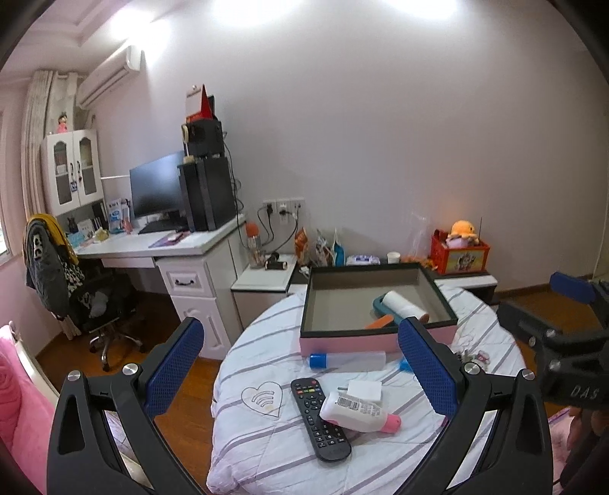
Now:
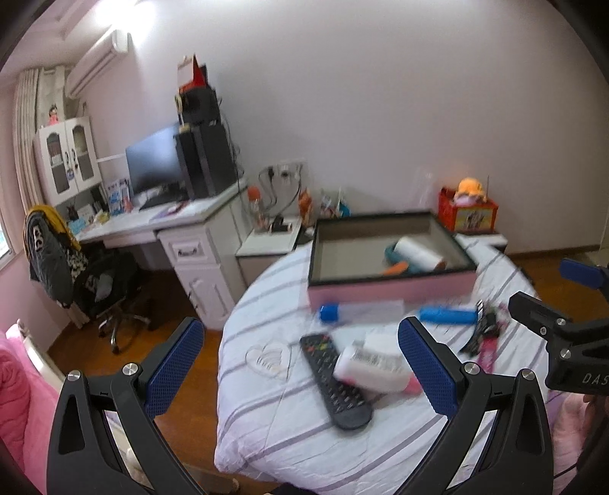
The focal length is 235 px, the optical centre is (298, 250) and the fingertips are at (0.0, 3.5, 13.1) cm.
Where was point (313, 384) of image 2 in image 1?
[301, 422]
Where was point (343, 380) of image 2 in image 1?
[327, 421]
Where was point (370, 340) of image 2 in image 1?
[353, 387]
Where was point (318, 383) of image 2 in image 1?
[306, 422]
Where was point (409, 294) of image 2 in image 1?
[392, 346]
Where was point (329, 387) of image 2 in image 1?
[315, 425]
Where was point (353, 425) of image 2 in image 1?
[334, 458]
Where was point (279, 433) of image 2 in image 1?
[270, 462]
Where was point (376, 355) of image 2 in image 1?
[357, 401]
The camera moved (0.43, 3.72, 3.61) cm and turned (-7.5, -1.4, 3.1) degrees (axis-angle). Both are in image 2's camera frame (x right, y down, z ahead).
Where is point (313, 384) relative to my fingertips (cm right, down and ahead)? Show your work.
Match in image 1: (301, 422)
Lens distortion: too large to triangulate
Depth ≈ 24.8 cm
Right of the camera ≈ 1.9 cm
Down from the camera ≈ 16.0 cm
Offset = (right, down, depth) - fingertips = (1.9, 16.0, 24.8) - (0.0, 3.5, 13.1) = (1.9, 12.5, 11.7) cm
Between the fingers? no
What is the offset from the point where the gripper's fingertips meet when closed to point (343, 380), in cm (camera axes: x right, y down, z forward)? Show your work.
Match in image 1: (327, 421)
Lens distortion: too large to triangulate
Depth ≈ 21.4 cm
Right of the camera ≈ 4.7 cm
Down from the camera ≈ 13.5 cm
Offset = (right, down, depth) - fingertips = (4.7, 13.5, 21.4) - (0.0, 3.5, 13.1) = (4.7, 10.0, 8.3) cm
Between the fingers? no
